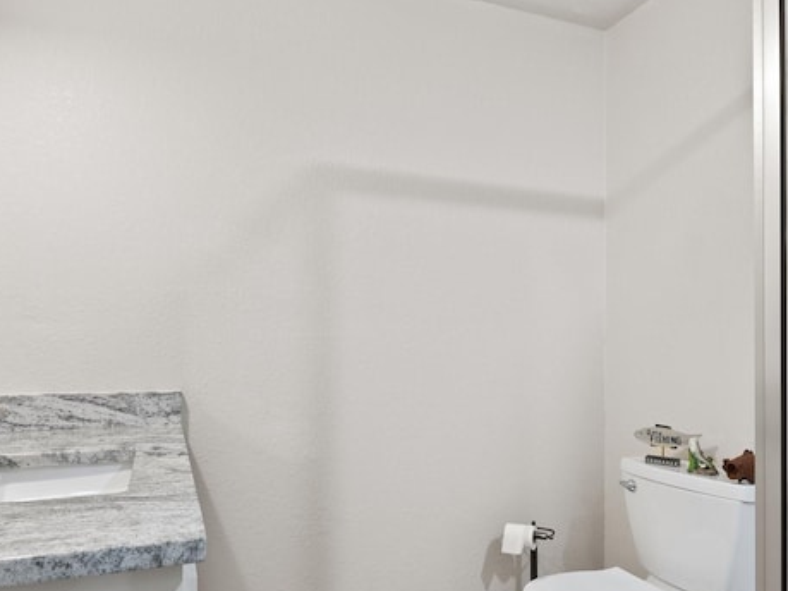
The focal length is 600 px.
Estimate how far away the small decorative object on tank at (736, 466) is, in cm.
167.3
